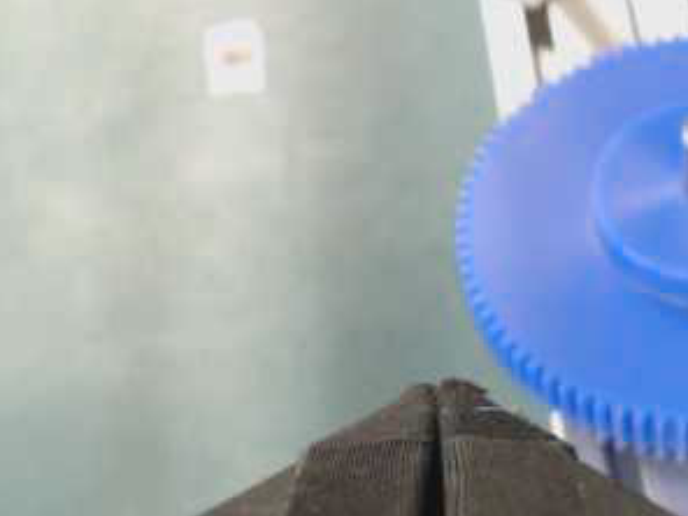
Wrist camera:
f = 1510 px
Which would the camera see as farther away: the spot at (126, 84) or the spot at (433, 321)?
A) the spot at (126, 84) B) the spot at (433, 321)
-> A)
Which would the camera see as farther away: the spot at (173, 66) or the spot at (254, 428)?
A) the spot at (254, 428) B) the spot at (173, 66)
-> B)
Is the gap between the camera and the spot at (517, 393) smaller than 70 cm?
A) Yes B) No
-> A)
